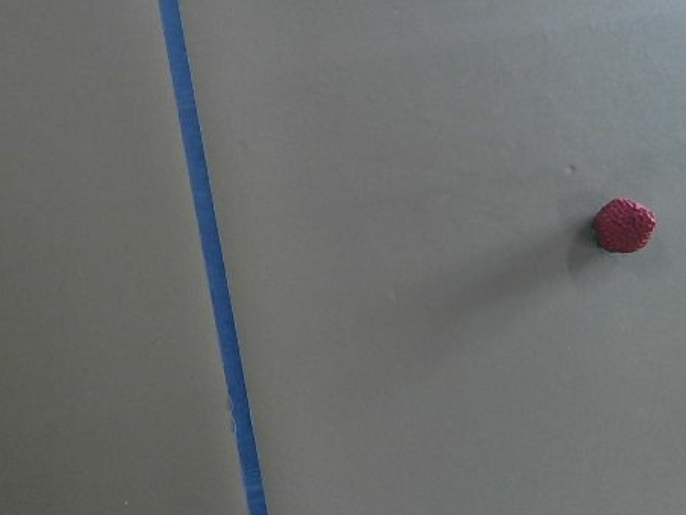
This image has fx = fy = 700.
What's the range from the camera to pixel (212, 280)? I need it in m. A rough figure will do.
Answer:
0.37
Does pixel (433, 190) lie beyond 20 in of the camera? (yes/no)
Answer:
No
